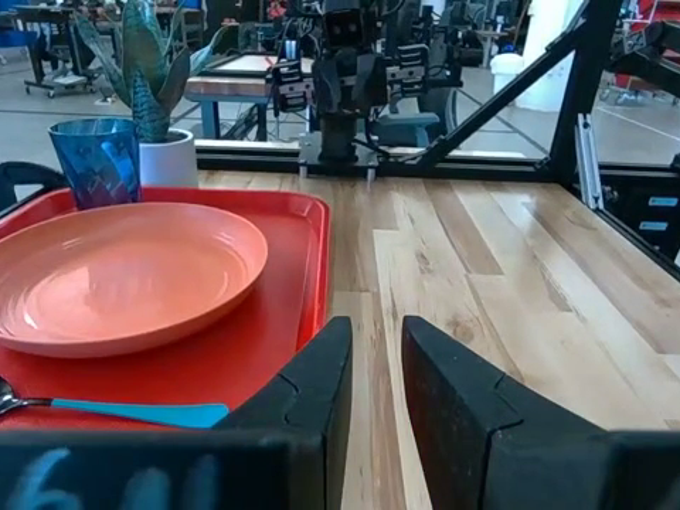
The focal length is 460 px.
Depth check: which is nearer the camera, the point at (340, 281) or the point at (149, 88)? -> The point at (340, 281) is nearer.
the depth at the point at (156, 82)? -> Maybe 58 centimetres.
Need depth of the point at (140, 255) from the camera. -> 48 centimetres, roughly.
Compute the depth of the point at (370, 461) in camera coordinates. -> The depth is 27 centimetres.
